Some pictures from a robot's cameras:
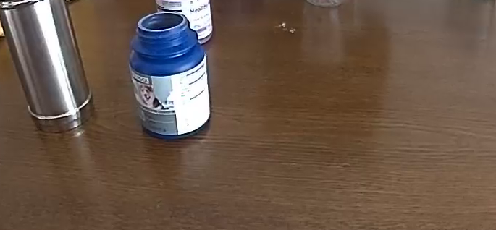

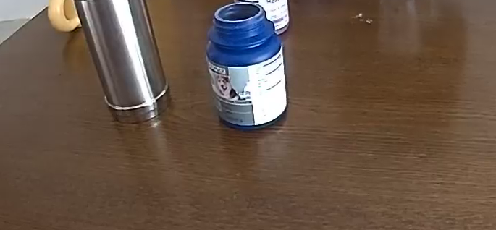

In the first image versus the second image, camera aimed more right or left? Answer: right
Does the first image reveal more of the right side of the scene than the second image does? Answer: yes
